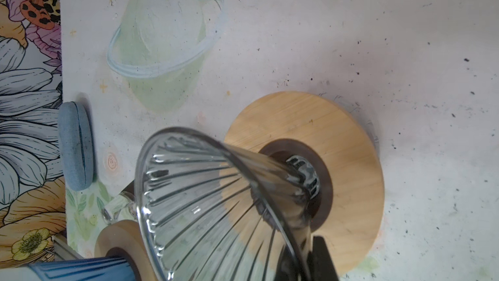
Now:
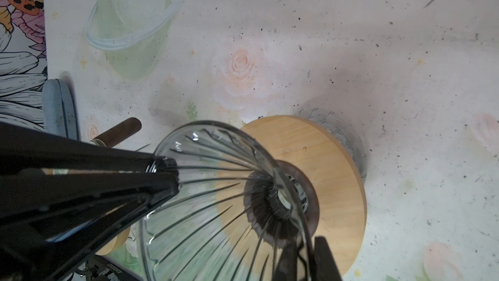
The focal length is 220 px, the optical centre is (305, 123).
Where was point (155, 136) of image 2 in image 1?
hidden
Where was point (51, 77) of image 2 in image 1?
[67, 99]
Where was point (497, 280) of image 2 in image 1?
out of view
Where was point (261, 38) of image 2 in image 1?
[311, 88]
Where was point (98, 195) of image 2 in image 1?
moved
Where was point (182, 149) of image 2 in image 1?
moved
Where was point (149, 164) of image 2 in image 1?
moved
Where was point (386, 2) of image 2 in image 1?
[468, 69]
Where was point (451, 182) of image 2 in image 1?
out of view
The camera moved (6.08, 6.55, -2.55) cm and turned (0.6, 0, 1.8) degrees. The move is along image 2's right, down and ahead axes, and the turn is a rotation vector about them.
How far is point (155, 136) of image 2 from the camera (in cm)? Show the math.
In image 1: hidden, so can't triangulate
Depth ≈ 37.0 cm
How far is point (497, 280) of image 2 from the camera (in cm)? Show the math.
In image 1: out of view, so can't triangulate
Depth ≈ 20.2 cm
